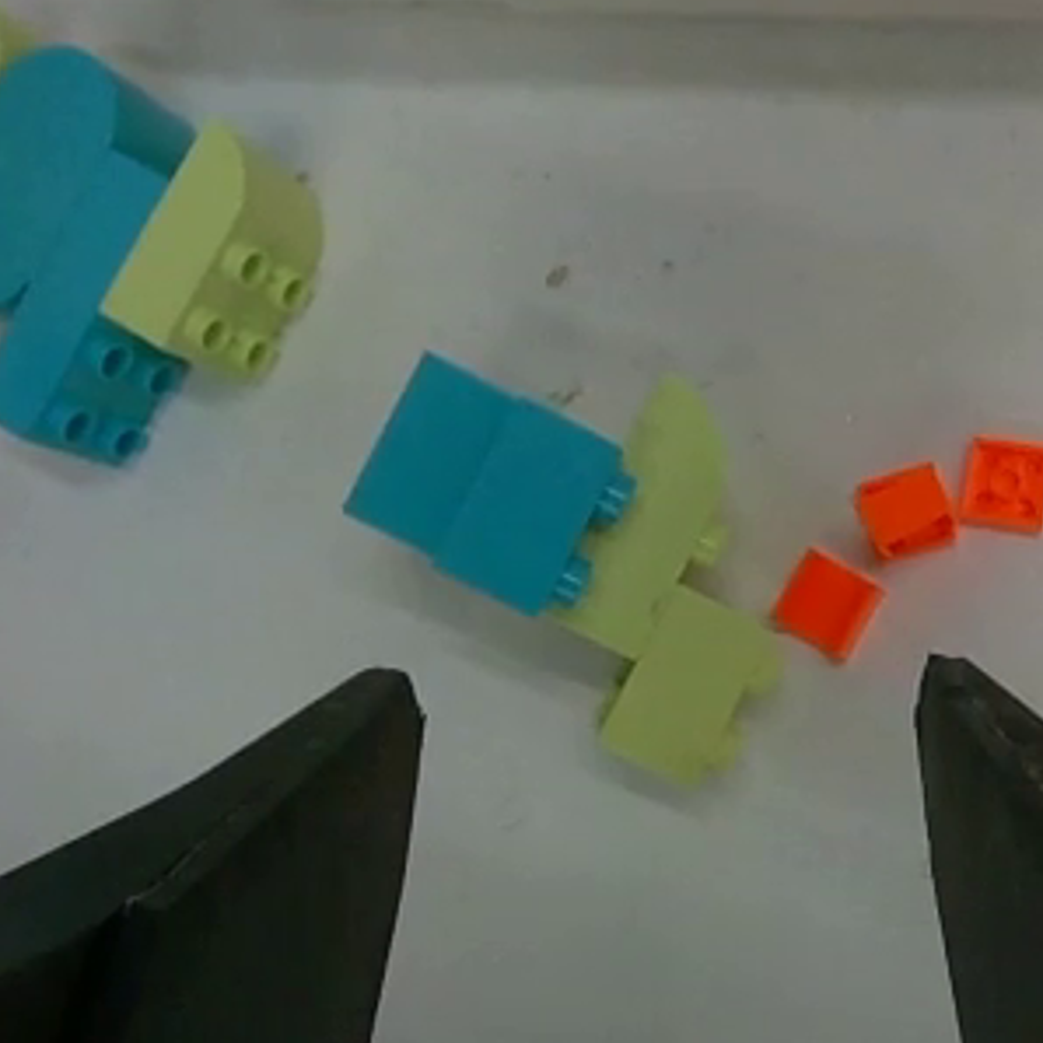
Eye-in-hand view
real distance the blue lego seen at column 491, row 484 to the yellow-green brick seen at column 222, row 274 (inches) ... 4
